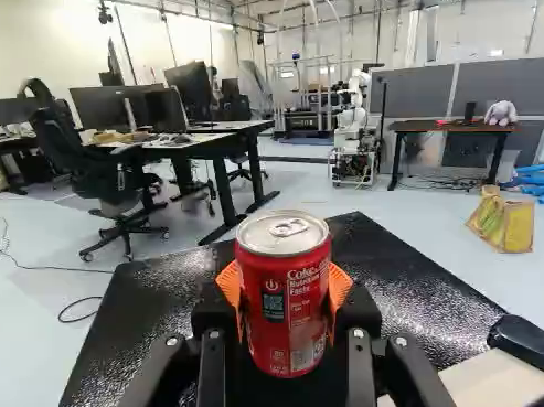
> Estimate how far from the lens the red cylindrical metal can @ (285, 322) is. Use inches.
approx. 6.1 in
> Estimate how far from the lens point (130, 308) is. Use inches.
approx. 13.8 in
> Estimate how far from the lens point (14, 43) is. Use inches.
approx. 175.0 in
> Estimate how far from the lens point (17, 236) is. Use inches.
approx. 100.7 in
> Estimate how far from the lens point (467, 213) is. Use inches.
approx. 86.1 in
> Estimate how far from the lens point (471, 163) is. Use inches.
approx. 109.4 in
